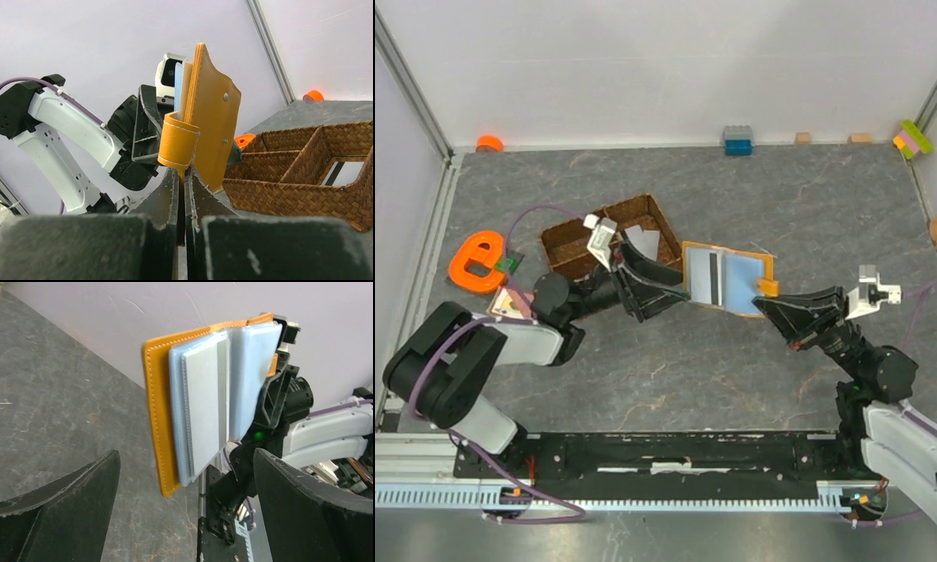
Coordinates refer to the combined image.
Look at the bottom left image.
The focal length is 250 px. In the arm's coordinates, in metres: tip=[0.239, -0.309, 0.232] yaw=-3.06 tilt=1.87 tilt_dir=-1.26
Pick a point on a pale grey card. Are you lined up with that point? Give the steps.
Pale grey card: pixel (203, 404)
Going straight down, the gripper lands at: (161, 482)
Error right in the picture ≈ -0.002 m
Error up in the picture ≈ 0.028 m
Picture right, in the arm's axes = (cos(yaw), sin(yaw)) = (cos(-3.06), sin(-3.06)) = (-0.997, -0.082)
Picture up, in the arm's axes = (-sin(yaw), cos(yaw)) = (0.082, -0.997)
Move = error right × picture right + error up × picture up = -0.002 × (-0.997, -0.082) + 0.028 × (0.082, -0.997) = (0.004, -0.028) m
Target = tip + move = (0.239, -0.309) + (0.004, -0.028) = (0.243, -0.337) m
Distance to move = √(0.004² + (-0.028)²) = 0.028 m
Lined up (within 0.02 m)? 0.028 ≥ 0.02, so no
